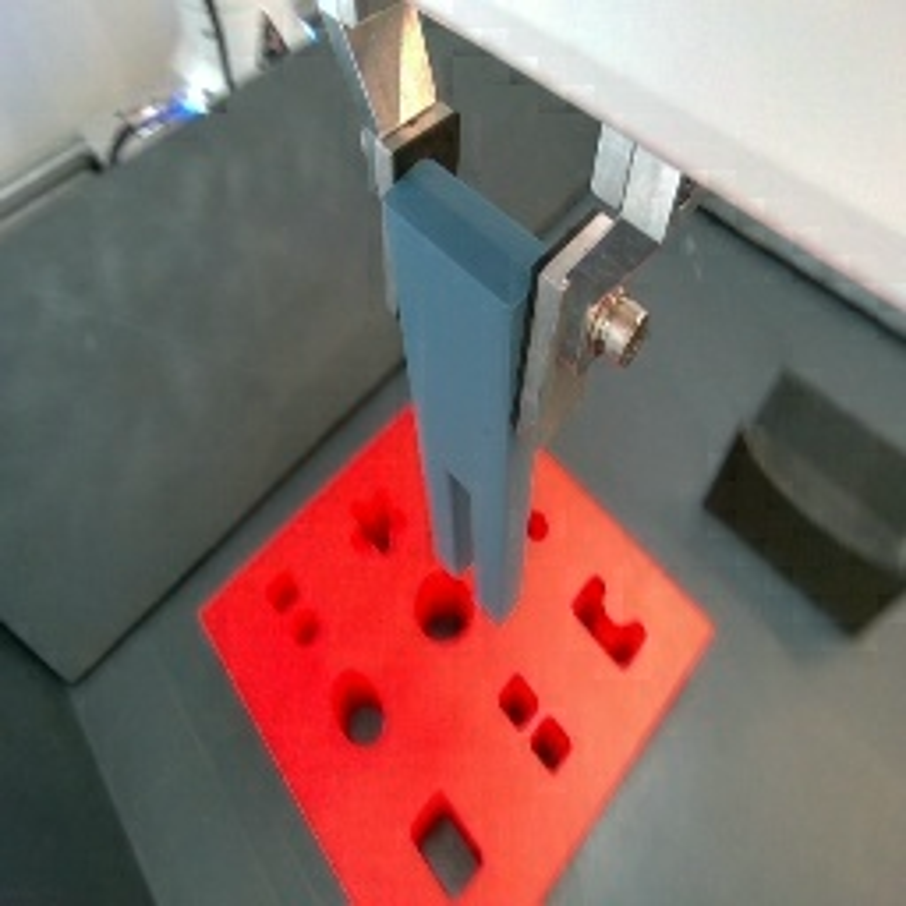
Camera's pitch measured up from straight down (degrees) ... 35
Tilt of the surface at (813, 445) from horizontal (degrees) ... 59
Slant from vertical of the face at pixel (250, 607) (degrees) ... 89
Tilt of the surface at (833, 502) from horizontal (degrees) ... 2
